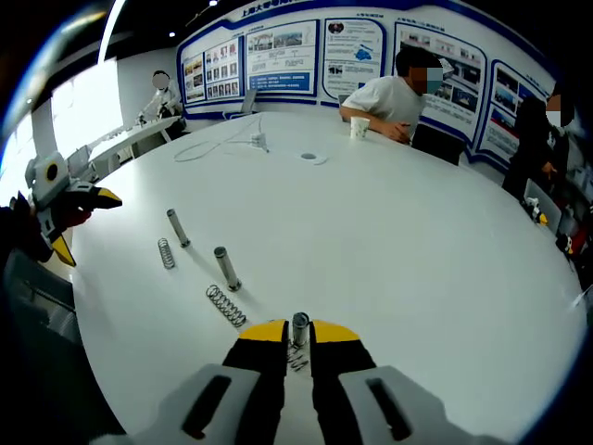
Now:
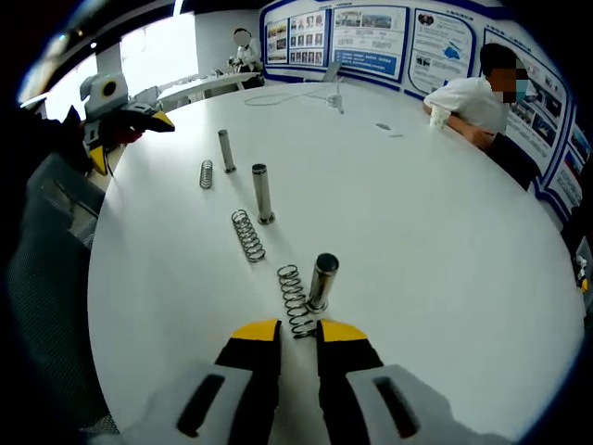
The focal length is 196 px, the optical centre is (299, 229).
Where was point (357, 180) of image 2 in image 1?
[298, 224]
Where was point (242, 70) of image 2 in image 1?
[164, 116]
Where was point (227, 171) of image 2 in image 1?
[182, 245]
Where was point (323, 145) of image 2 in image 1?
[259, 194]
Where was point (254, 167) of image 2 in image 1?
[215, 251]
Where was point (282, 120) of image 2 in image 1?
[215, 175]
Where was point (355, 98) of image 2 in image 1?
[277, 131]
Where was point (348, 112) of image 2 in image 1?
[274, 149]
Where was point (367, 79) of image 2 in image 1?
[283, 99]
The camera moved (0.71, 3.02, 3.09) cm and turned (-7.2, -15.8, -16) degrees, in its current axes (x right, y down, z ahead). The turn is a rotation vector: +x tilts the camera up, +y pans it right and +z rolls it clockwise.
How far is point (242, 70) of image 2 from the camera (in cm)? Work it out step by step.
In image 1: (164, 116)
Lens distortion: too large to triangulate
Estimated depth ≈ 190.1 cm
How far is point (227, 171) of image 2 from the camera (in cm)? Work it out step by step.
In image 1: (182, 245)
Lens distortion: too large to triangulate
Estimated depth ≈ 23.7 cm
